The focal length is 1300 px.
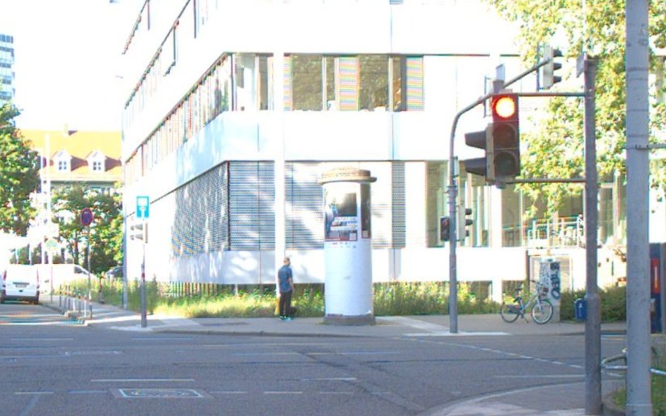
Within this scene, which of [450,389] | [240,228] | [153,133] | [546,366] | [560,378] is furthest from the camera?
[153,133]

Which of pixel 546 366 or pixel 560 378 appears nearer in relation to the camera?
pixel 560 378

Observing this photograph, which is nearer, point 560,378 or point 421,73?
point 560,378

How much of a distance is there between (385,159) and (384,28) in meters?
4.60

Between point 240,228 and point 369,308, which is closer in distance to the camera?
point 369,308

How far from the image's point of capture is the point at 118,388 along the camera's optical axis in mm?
16867

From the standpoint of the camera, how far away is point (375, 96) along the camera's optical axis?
5326cm

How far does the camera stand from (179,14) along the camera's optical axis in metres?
60.2

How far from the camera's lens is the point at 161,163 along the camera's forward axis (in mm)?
71418

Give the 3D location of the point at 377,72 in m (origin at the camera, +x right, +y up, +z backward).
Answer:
(1.77, 5.32, -54.14)

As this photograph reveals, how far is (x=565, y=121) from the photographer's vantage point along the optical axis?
39769 millimetres

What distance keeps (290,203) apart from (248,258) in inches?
97.9

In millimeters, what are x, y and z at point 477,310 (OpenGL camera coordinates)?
(4450, -3052, -41064)

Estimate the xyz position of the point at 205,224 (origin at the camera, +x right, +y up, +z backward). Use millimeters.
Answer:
(-5236, -665, -53217)

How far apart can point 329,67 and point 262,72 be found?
2.76 metres

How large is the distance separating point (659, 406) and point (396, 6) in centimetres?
3739

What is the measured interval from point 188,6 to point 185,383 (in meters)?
42.0

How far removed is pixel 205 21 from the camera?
53229mm

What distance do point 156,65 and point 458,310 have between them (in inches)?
1388

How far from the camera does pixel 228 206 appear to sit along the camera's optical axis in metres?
47.4

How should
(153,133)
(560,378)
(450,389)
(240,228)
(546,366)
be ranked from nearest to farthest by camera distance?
(450,389) < (560,378) < (546,366) < (240,228) < (153,133)

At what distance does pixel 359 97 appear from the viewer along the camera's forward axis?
5405cm

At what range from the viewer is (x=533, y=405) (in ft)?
49.6
